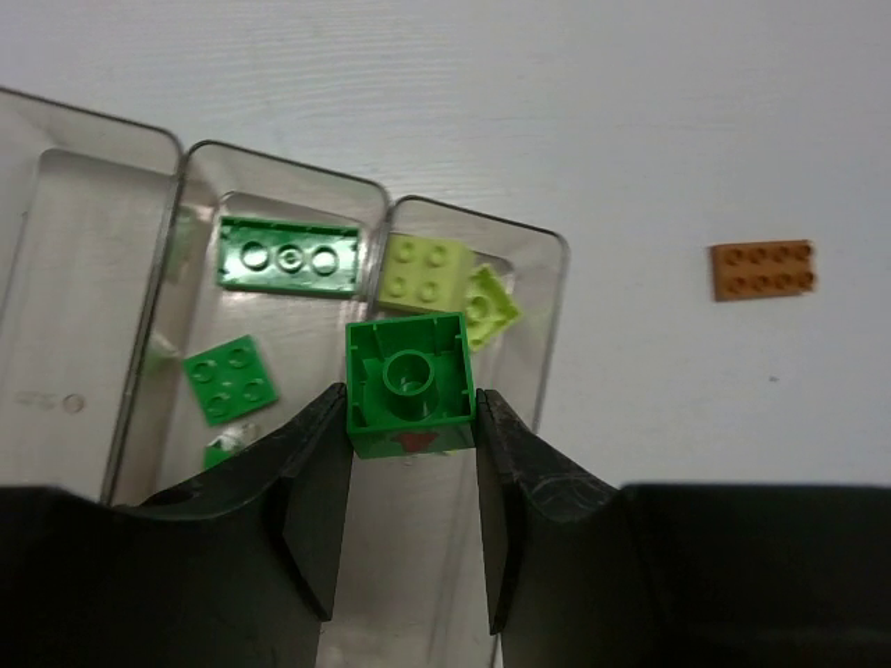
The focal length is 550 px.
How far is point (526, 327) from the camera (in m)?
0.293
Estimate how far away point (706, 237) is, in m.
0.318
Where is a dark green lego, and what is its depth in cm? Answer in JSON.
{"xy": [230, 382], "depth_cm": 25.2}
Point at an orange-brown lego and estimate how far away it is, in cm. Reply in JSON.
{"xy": [756, 270], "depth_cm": 31.4}
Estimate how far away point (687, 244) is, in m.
0.315
